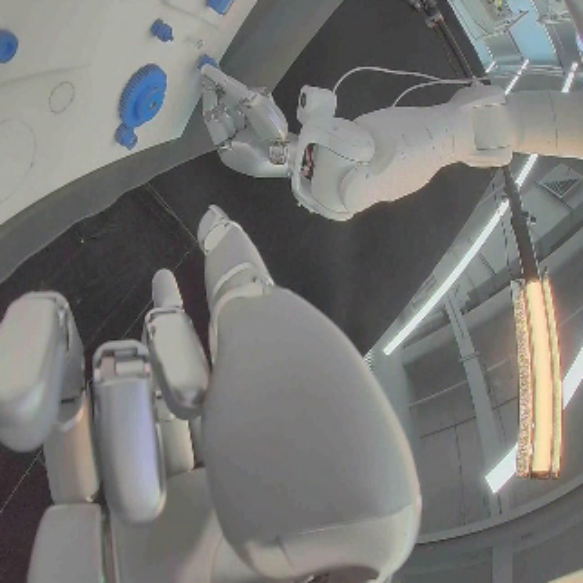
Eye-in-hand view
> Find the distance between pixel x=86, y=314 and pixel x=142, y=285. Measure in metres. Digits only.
0.214
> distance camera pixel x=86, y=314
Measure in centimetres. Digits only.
56.6
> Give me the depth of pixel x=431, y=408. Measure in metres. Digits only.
2.669
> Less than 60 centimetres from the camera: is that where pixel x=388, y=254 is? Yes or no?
no
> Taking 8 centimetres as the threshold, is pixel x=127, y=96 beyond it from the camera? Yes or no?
yes
